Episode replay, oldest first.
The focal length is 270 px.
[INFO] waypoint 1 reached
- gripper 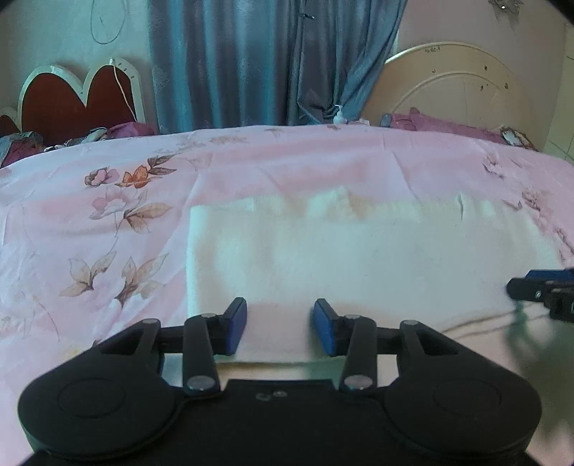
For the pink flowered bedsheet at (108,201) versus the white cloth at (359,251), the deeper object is the pink flowered bedsheet.
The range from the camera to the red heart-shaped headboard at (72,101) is 42.1 inches.
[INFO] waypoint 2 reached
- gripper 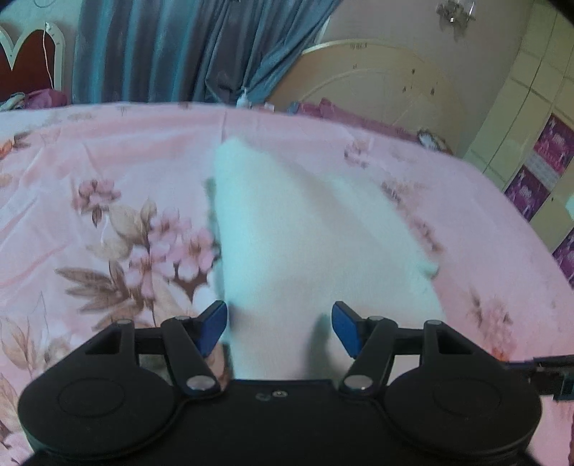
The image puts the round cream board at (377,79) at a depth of 55.9 inches.
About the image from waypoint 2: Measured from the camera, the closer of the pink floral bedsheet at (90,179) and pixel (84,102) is the pink floral bedsheet at (90,179).
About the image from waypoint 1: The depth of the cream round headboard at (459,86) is 47.4 inches.
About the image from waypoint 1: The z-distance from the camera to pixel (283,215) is 9.1 inches.
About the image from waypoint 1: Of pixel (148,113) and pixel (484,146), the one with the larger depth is pixel (148,113).
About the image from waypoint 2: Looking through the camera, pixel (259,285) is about 6.2 inches away.
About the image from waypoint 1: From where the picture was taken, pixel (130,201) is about 9.6 inches away.
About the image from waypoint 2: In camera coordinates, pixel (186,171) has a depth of 10.8 inches.
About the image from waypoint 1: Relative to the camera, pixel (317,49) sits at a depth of 43.7 inches.
